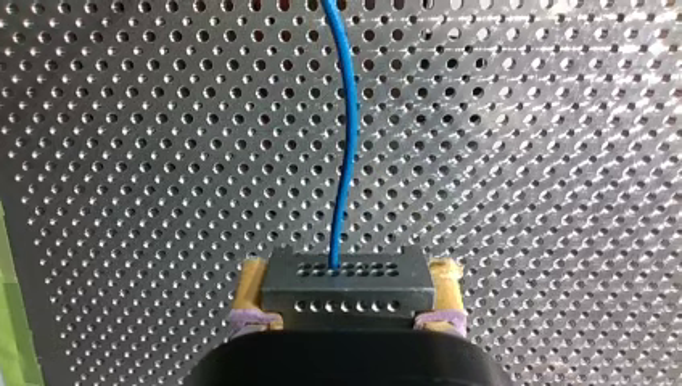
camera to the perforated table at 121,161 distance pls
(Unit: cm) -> It's 39.5 cm away.
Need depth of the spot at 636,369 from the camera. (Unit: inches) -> Its depth is about 17.4 in.
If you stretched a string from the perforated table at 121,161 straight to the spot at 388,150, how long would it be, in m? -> Straight line: 0.216 m.
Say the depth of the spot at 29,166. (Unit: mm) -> Looks like 405 mm.
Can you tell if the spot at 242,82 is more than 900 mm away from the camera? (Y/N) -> N
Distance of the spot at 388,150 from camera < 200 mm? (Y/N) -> N
